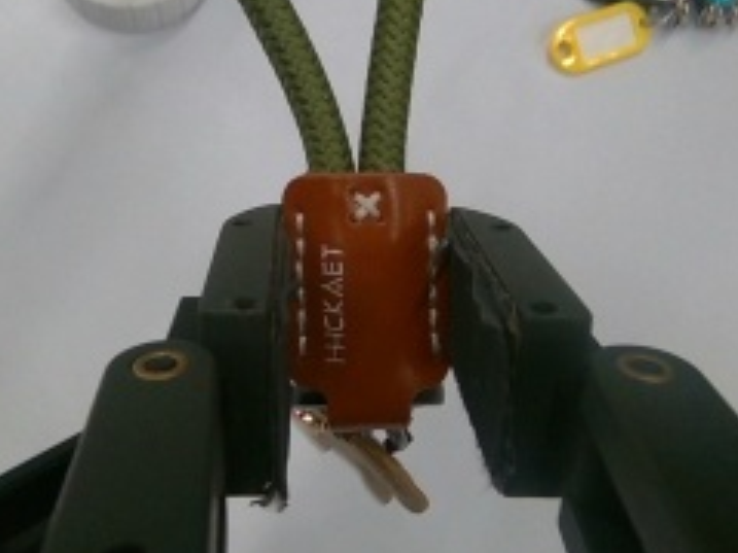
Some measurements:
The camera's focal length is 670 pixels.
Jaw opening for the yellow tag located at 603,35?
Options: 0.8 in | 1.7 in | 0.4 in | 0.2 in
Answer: 0.8 in
